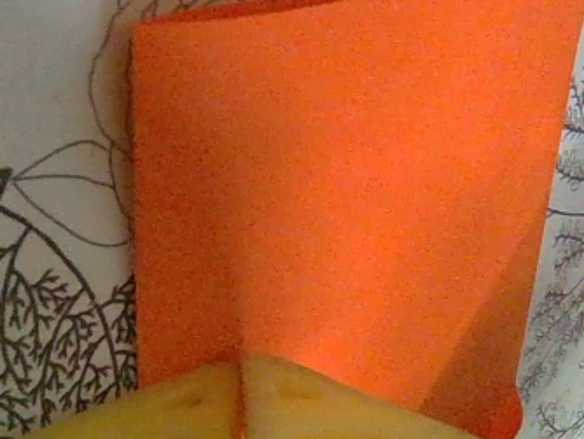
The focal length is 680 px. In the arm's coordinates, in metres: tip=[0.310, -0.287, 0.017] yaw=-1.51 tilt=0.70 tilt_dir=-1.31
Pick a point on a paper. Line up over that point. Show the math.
Paper: pixel (334, 222)
Going straight down, the gripper lands at: (235, 387)
Offset right in the image ≈ 0.016 m
Offset up in the image ≈ 0.021 m
Image right, in the arm's axes = (cos(yaw), sin(yaw)) = (cos(-1.51), sin(-1.51)) = (0.061, -0.998)
Image up, in the arm's axes = (-sin(yaw), cos(yaw)) = (0.998, 0.061)
Move = offset right × image right + offset up × image up = 0.016 × (0.061, -0.998) + 0.021 × (0.998, 0.061) = (0.022, -0.015) m
Goal = tip + move = (0.310, -0.287) + (0.022, -0.015) = (0.332, -0.302) m
Length of the move = √(0.022² + (-0.015)²) = 0.027 m
Lined up already (within 0.02 m)? 0.027 ≥ 0.02, so no
